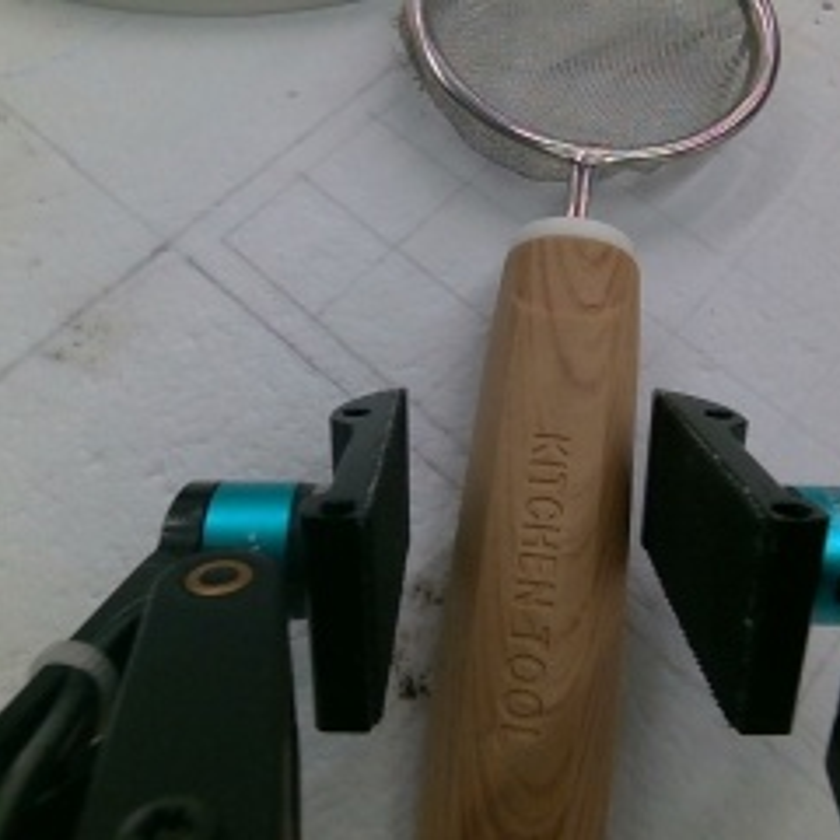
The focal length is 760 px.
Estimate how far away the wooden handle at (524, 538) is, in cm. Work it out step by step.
Physical size ≈ 2.1 cm
Edge pixels: (459, 532), (623, 549)
Apparent size = √((623 − 459)² + (549 − 532)²) = 165 px
Depth = focal length × physical size / apparent size = 760 × 2.1 / 165 = 9.7 cm
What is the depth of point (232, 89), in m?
0.150
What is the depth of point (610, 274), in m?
0.110
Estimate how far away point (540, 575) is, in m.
0.098
